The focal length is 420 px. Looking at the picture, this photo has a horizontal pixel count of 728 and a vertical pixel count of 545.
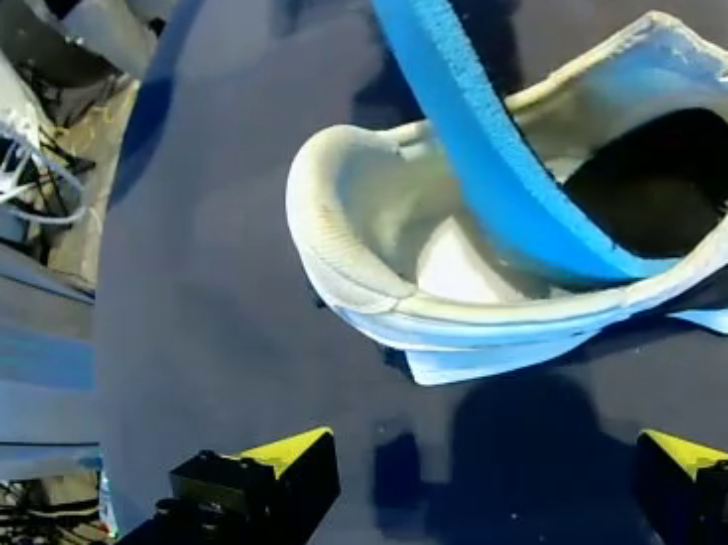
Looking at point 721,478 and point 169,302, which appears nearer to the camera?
point 721,478

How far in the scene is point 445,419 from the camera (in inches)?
7.27

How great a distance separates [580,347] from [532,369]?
2.5 centimetres

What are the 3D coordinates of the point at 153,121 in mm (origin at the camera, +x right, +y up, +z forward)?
(-207, 136, 341)

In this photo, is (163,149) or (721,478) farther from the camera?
(163,149)

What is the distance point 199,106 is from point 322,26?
0.391ft

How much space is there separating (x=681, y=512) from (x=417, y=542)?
0.15m

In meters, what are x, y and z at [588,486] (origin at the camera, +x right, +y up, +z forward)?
(0.096, -0.100, 0.152)

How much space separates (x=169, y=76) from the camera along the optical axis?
1.173ft

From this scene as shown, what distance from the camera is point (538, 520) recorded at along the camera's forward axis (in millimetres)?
156

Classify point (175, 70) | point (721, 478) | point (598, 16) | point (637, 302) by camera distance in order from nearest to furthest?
point (721, 478) → point (637, 302) → point (598, 16) → point (175, 70)

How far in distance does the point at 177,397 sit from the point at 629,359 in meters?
0.27

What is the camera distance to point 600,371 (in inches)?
6.43

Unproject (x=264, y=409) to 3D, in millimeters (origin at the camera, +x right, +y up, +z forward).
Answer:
(-59, -74, 221)

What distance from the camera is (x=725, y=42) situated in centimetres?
17.3

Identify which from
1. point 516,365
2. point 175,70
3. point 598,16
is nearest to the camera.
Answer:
point 516,365

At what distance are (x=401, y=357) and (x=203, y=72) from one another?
31.2 centimetres

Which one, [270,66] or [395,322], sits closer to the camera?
[395,322]

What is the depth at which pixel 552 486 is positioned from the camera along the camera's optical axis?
0.16 metres

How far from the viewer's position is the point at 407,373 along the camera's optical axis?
0.643 ft

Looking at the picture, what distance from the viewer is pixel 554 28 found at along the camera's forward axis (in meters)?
0.22

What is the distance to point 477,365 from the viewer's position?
0.17 meters

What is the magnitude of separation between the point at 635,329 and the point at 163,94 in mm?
428
